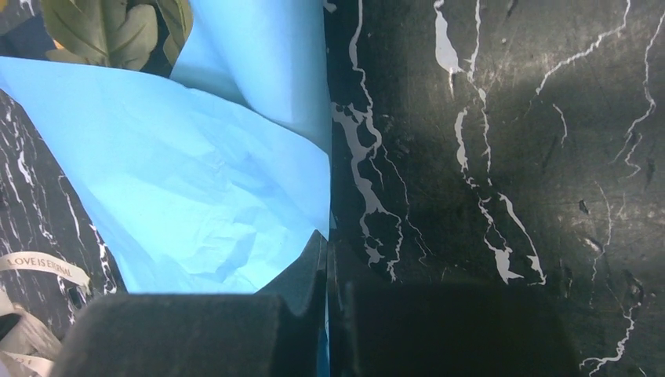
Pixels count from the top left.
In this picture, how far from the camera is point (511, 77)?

0.137 meters.

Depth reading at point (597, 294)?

0.139 meters.

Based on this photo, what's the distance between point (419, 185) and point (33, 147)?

0.438 meters.

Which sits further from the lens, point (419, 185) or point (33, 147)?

Point (33, 147).

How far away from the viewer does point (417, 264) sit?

0.177 meters.

